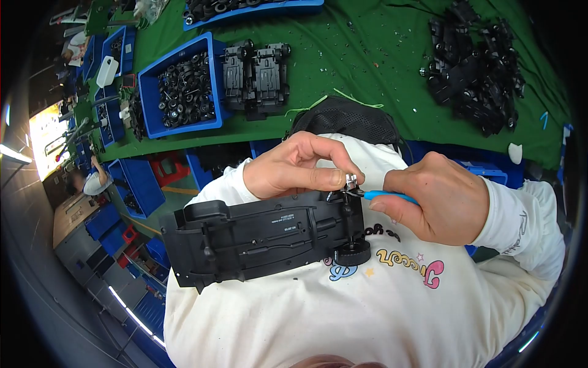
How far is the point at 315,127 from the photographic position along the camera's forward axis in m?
0.398

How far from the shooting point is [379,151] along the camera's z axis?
321 millimetres

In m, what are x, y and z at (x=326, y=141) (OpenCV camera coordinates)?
(0.038, -0.040, 0.192)

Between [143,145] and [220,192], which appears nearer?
[220,192]

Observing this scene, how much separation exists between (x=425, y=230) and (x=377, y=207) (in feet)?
0.159

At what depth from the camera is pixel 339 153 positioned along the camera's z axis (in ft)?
0.607

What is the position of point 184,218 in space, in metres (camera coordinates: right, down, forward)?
(-0.090, 0.033, 0.140)

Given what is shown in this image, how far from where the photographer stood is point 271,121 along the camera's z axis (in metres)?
0.608

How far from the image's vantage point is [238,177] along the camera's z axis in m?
0.209

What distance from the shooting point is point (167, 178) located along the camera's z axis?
2026 mm

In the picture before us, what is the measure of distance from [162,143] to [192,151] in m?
0.239

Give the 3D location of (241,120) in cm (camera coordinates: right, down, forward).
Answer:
(-17.6, -21.2, 63.8)

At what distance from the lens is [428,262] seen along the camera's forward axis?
16.7 cm

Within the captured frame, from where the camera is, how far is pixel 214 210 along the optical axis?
0.158 meters

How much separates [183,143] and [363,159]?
83.9 cm

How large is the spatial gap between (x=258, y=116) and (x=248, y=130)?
0.240ft

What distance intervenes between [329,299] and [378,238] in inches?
3.33

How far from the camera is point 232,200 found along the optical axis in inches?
8.72

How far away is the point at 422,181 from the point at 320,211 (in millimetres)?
95
